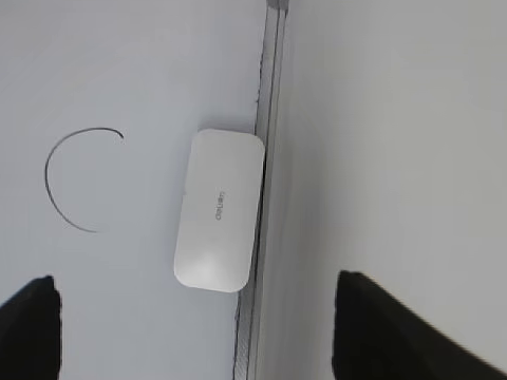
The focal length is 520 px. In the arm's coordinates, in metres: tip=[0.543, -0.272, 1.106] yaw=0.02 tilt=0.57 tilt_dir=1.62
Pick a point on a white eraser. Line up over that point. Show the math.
White eraser: pixel (222, 193)
Going straight down, the gripper lands at: (195, 285)
Gap right in the image ≈ 0.022 m
Gap up in the image ≈ 0.074 m
Image right, in the arm's axes = (cos(yaw), sin(yaw)) = (cos(0.02), sin(0.02)) = (1.000, 0.020)
Image up, in the arm's axes = (-sin(yaw), cos(yaw)) = (-0.020, 1.000)
Move = gap right × image right + gap up × image up = 0.022 × (1.000, 0.020) + 0.074 × (-0.020, 1.000) = (0.021, 0.074) m
New position = tip + move = (0.543, -0.272) + (0.021, 0.074) = (0.564, -0.198) m
Length of the move = √(0.021² + 0.074²) = 0.077 m
Lined up before moving (within 0.02 m)? 0.077 ≥ 0.02, so no
